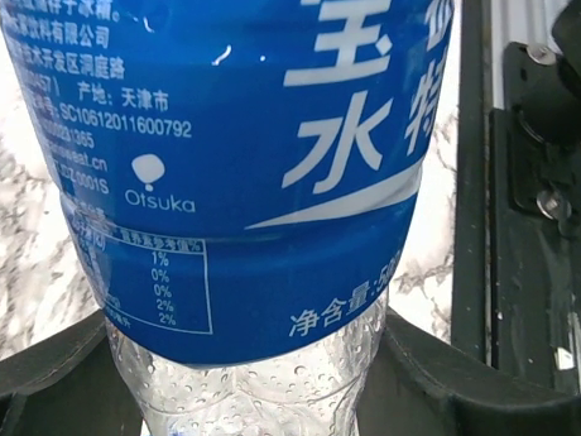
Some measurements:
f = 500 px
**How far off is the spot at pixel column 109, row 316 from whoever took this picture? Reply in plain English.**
7.9 centimetres, roughly.

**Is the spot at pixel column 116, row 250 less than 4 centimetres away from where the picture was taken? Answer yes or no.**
No

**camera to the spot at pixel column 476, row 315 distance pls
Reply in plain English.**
Depth: 37.7 centimetres.

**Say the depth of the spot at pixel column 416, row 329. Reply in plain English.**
Roughly 10.6 centimetres from the viewpoint.

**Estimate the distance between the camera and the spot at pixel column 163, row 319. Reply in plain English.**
The depth is 7.0 centimetres.

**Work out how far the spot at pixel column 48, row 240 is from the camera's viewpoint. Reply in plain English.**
It's roughly 32.8 centimetres from the lens.

